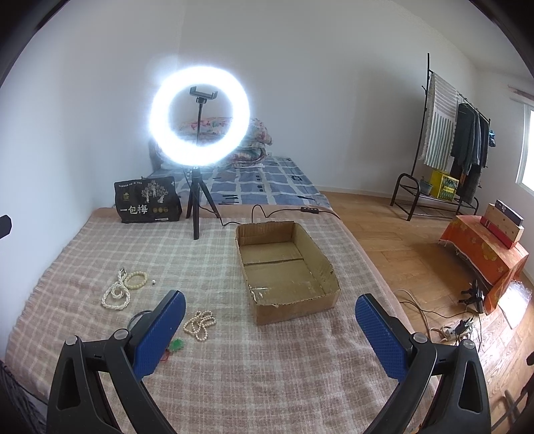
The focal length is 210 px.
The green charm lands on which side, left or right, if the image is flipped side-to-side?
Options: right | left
right
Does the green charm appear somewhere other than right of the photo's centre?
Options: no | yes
yes
